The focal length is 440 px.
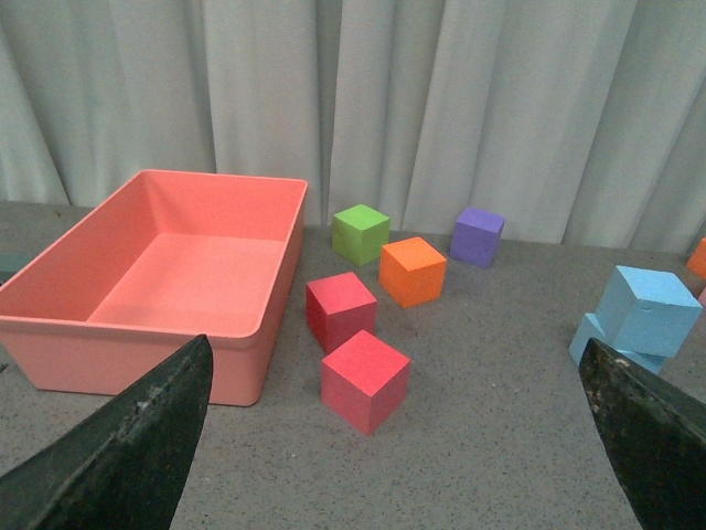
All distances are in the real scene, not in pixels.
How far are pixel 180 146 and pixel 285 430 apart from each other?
1.600 feet

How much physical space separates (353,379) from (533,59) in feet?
1.60

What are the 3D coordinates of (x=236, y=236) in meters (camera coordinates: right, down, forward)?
(-0.178, -0.053, 0.679)

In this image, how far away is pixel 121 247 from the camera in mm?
580

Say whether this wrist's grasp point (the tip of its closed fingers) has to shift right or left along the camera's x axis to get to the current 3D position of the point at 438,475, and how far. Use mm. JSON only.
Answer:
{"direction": "right", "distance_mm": 64}

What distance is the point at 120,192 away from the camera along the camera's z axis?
57.2 cm

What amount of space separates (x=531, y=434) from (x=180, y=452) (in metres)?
0.41

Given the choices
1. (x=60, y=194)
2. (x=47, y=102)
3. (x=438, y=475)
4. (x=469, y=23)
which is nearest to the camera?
(x=438, y=475)

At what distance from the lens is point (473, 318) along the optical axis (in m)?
0.55

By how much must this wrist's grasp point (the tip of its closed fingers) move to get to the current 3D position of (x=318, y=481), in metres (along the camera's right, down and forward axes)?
(-0.039, 0.157, 0.264)

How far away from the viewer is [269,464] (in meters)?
0.38

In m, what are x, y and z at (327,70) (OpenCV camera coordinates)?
(-0.036, -0.286, 0.624)

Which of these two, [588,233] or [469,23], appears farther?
[588,233]

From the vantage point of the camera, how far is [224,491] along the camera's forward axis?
1.159 feet

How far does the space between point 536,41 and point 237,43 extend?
0.40 meters

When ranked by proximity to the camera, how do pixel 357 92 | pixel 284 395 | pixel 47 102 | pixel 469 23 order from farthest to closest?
pixel 47 102
pixel 357 92
pixel 469 23
pixel 284 395

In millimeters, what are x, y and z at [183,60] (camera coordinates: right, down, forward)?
(-239, -300, 620)

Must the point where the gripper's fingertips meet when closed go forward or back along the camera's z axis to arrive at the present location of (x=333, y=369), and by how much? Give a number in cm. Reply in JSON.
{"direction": "forward", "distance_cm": 29.0}

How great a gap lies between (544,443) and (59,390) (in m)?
0.47

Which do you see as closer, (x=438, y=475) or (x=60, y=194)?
(x=438, y=475)

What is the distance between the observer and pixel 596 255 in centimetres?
70.6

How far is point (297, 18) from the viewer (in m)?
0.57

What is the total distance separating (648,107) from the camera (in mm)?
602

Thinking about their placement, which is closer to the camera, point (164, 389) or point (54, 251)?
point (164, 389)

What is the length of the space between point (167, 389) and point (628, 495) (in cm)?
9.0

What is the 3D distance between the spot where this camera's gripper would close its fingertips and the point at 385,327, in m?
0.43

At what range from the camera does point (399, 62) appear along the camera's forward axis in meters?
0.61
